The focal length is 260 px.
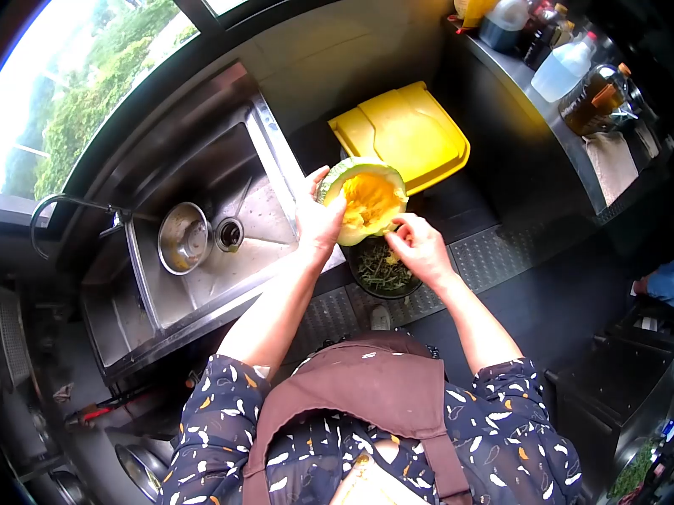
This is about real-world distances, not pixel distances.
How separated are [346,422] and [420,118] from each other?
2.854 feet

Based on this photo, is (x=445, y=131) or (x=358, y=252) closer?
(x=445, y=131)

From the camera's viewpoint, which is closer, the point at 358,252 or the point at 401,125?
the point at 401,125

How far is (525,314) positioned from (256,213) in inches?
58.28

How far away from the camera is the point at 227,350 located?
0.944ft

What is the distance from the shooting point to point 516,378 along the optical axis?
252 millimetres

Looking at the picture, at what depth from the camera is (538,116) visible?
1.597 feet

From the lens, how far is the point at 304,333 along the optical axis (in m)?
1.398

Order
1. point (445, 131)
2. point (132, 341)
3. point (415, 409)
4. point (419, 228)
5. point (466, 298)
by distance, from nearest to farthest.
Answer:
point (415, 409) < point (466, 298) < point (419, 228) < point (445, 131) < point (132, 341)

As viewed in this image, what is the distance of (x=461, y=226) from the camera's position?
1.269 metres

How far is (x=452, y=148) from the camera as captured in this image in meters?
0.743

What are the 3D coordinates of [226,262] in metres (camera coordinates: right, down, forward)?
(-0.377, 0.030, 0.824)

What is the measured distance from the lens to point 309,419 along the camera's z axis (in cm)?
20.0

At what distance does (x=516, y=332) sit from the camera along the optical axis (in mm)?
1188

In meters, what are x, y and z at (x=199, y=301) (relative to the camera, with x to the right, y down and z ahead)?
(-0.480, 0.165, 0.801)

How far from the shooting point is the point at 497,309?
1210mm

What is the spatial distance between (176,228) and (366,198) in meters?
0.707

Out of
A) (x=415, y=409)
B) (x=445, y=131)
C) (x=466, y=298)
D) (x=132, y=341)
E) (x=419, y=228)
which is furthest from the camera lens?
(x=132, y=341)

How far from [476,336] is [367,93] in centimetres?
94.3

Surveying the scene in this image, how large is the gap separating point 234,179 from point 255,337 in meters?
0.679

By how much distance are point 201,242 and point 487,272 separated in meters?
1.351

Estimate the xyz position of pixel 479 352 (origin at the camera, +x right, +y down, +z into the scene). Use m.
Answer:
(0.204, 0.141, 0.310)

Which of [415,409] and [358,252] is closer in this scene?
[415,409]
